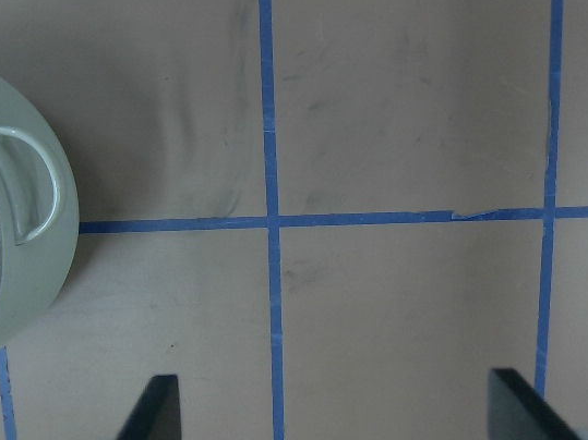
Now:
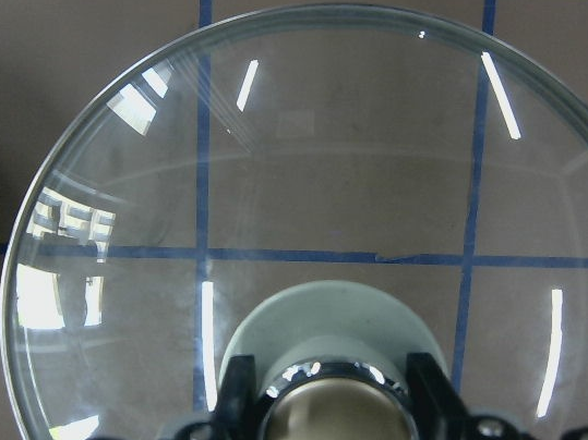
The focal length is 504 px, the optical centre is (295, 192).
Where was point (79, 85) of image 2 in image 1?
[145, 57]
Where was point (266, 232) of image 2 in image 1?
[340, 191]
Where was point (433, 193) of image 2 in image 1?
[509, 140]
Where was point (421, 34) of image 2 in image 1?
out of view
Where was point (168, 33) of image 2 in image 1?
out of view
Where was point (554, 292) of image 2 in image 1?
out of view
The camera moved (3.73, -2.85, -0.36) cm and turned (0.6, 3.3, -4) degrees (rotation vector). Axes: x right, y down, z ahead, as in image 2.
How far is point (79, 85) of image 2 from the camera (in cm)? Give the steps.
In image 1: (145, 57)
Lens distortion: small
Without the rotation = (145, 57) rotated by (-0.6, -3.3, 4) degrees = (123, 49)
Disparity in x = 123 − 79 = 44 px
Pixels from centre = 123 − 295 = -172 px
Depth = (focal length × move right − pixels from centre × move ahead) / disparity = (504 × 3.73 − (-172) × (-0.36)) / 44 = (1879.92 − 61.92) / 44 = 1818 / 44 = 41.3 cm
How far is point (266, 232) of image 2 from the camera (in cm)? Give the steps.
In image 1: (340, 191)
Lens distortion: small
Without the rotation = (340, 191) rotated by (-0.6, -3.3, 4) degrees = (311, 198)
Disparity in x = 311 − 266 = 45 px
Pixels from centre = 311 − 295 = 16 px
Depth = (focal length × move right − pixels from centre × move ahead) / disparity = (504 × 3.73 − 16 × (-0.36)) / 45 = (1879.92 − (-5.76)) / 45 = 1885.68 / 45 = 41.9 cm
